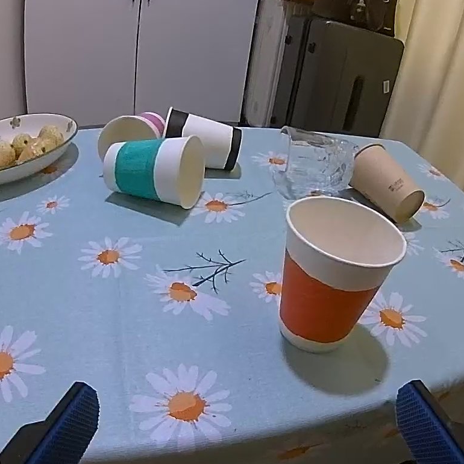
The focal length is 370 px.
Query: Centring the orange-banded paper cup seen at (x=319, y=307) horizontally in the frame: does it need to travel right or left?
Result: left
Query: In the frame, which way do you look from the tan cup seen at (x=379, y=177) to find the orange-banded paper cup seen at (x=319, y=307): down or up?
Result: down
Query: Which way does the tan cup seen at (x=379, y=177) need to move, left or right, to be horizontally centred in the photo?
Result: left
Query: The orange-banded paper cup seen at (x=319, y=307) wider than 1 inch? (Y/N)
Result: Y
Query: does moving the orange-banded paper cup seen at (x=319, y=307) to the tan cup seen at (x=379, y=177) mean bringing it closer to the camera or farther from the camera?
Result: farther
